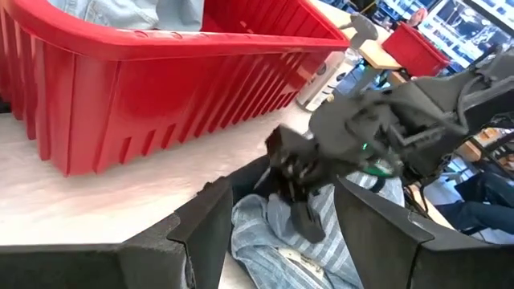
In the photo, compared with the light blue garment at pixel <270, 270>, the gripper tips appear higher.
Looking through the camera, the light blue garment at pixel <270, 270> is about 314 millimetres away.
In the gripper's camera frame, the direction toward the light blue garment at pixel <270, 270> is down.
